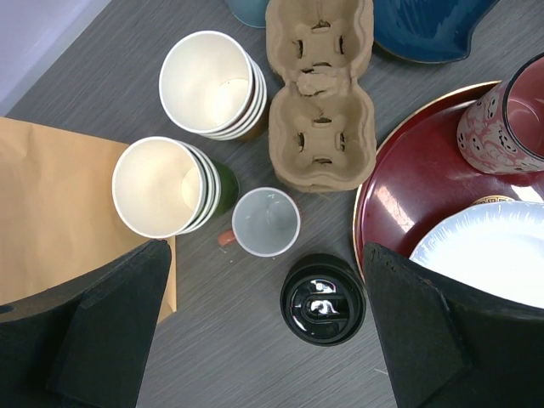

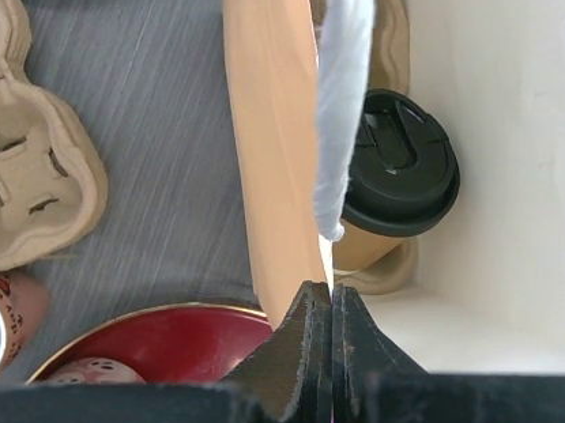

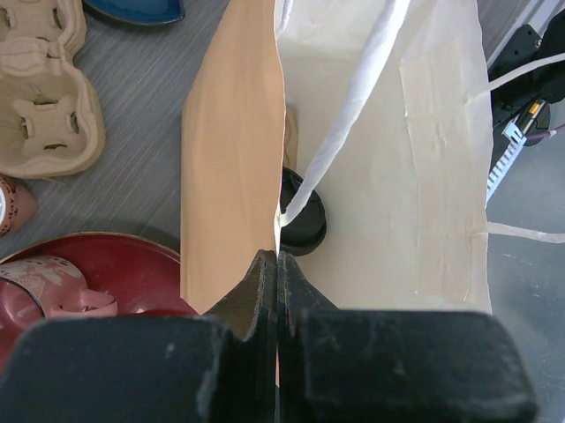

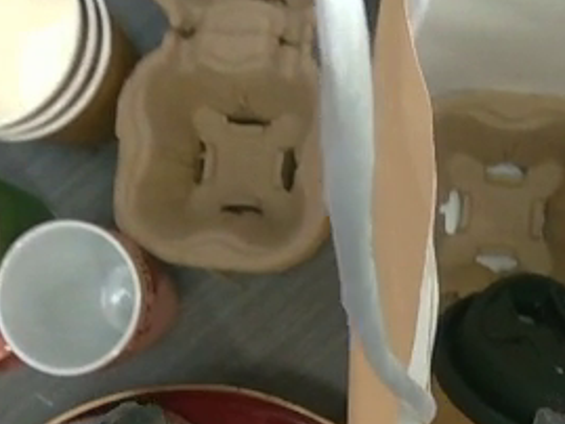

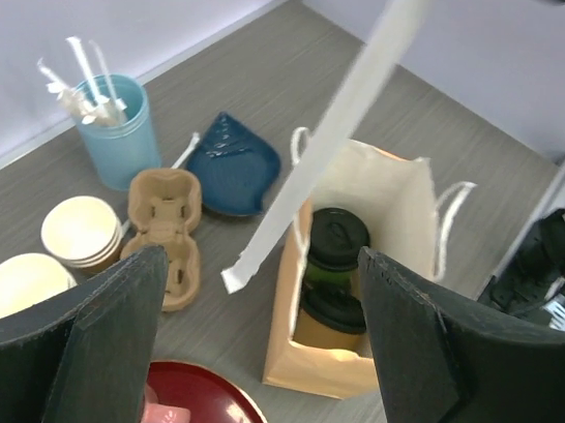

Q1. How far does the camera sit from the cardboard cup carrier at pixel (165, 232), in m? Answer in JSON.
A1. {"result_m": 0.565}

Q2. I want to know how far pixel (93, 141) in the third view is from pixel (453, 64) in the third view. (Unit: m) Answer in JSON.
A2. {"result_m": 0.304}

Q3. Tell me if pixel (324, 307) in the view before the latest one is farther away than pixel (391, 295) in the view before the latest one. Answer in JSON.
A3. {"result": true}

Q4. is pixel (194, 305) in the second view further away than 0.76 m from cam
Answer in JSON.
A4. {"result": false}

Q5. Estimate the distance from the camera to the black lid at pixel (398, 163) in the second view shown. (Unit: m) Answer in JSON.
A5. {"result_m": 0.299}

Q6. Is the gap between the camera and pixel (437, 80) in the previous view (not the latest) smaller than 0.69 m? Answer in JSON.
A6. {"result": true}

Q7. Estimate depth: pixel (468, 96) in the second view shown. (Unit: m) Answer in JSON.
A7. {"result_m": 0.307}

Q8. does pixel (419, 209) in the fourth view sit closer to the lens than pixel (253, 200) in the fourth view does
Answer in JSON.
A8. {"result": true}

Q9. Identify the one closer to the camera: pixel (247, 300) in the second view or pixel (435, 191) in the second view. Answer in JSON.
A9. {"result": "pixel (435, 191) in the second view"}

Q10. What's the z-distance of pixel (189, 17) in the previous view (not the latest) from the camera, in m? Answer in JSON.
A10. {"result_m": 0.410}

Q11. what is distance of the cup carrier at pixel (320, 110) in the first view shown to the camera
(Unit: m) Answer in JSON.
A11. {"result_m": 0.348}

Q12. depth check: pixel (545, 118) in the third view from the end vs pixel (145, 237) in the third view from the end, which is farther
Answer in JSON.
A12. {"result": "pixel (545, 118) in the third view from the end"}

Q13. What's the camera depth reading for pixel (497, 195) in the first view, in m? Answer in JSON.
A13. {"result_m": 0.356}

